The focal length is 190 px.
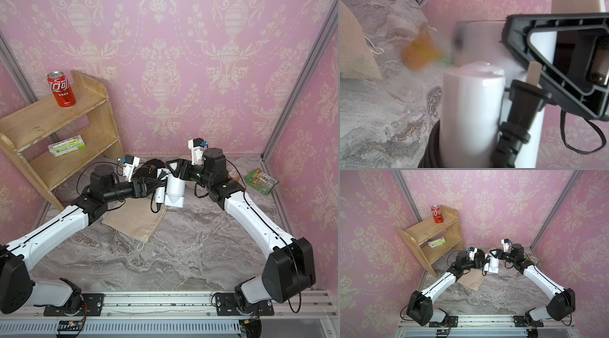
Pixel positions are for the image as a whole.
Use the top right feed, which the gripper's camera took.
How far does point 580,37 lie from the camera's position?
5.20 inches

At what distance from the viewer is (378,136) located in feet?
1.171

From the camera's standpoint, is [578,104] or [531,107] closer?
[531,107]

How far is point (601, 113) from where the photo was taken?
0.123 metres

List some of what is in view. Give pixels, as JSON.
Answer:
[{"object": "plug", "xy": [526, 98]}]

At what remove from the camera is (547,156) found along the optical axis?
74.8 cm

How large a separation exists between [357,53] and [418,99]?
0.200 metres

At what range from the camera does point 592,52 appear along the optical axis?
12.5 cm

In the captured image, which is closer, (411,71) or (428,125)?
(428,125)

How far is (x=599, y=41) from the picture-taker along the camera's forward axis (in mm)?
126

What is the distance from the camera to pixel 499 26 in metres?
0.112

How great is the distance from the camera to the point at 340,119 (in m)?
0.314

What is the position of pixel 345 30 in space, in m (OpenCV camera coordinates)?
(-0.239, -0.093, 0.322)

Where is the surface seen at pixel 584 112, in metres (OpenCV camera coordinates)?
(0.067, 0.016, 0.122)

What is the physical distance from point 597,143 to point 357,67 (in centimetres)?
74.5

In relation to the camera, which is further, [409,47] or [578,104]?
[409,47]

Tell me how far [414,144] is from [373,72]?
17.4cm

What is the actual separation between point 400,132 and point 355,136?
3.74 inches
